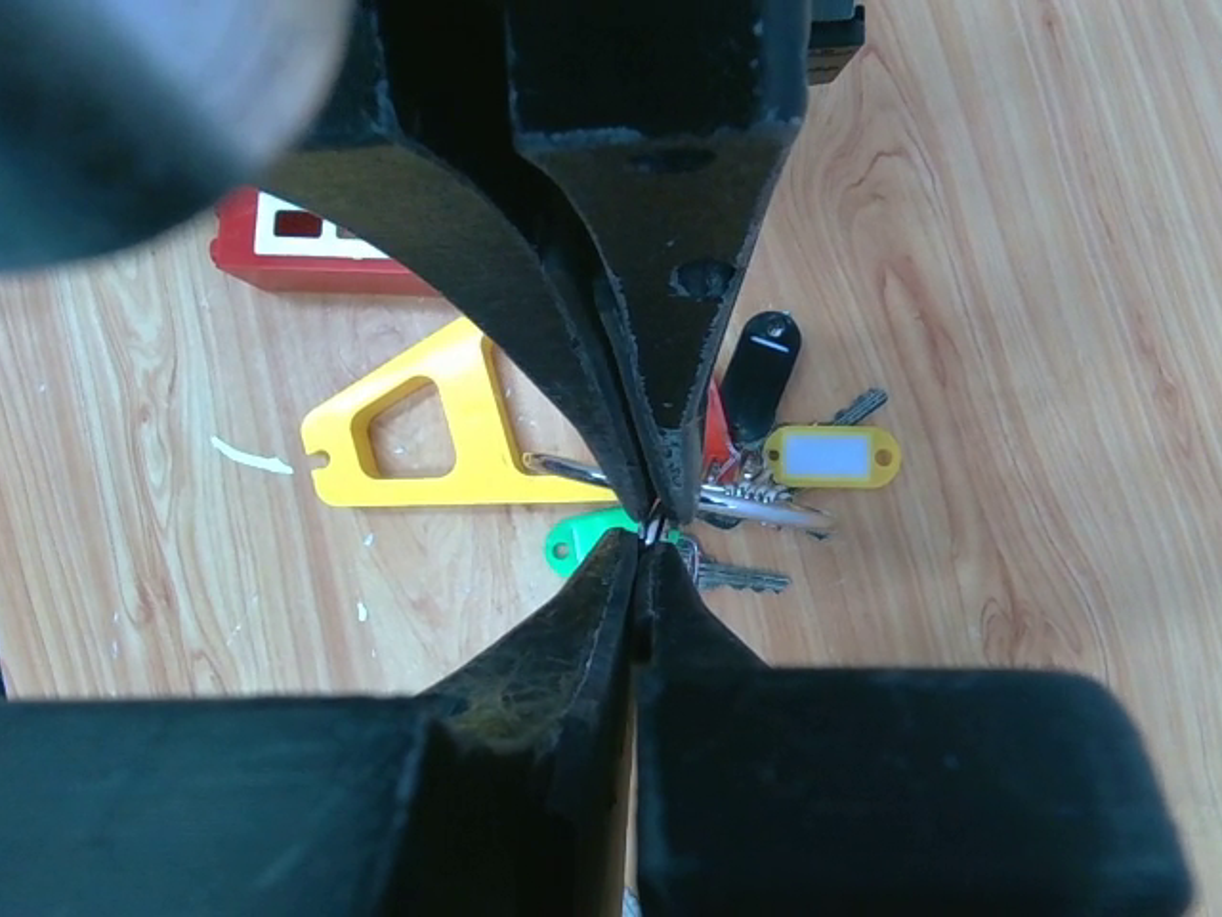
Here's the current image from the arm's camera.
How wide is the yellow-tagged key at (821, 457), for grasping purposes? around 2.2 centimeters
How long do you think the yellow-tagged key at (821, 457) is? around 4.9 centimeters
